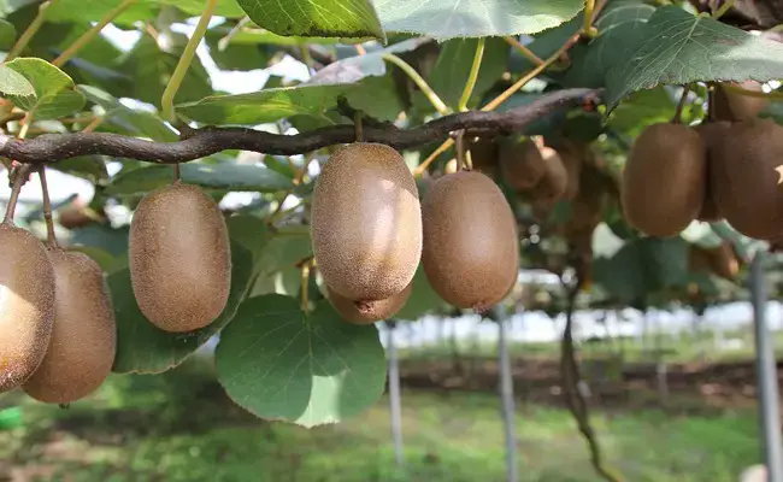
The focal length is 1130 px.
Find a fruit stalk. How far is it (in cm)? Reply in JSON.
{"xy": [47, 210], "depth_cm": 51.7}
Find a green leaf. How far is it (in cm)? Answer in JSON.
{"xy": [201, 177], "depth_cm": 62.3}
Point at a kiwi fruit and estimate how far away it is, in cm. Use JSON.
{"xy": [366, 222], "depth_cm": 47.0}
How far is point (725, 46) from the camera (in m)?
0.494
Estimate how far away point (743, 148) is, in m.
0.564
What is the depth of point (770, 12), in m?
0.622
